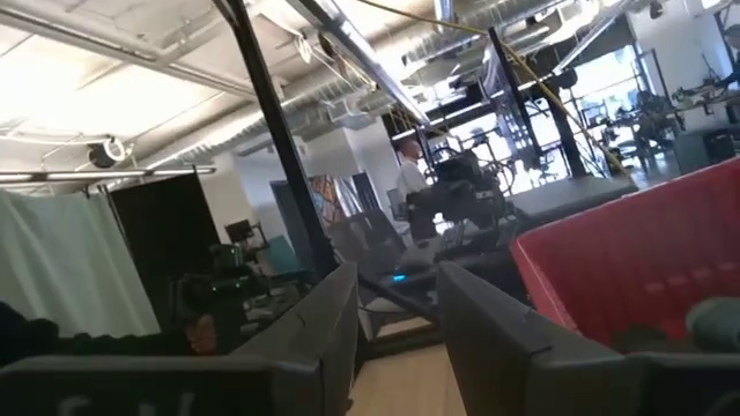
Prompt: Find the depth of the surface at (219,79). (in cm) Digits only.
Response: 366.3

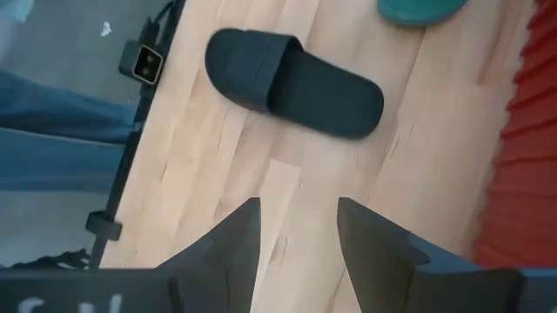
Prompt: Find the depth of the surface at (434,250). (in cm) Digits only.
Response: 6.5

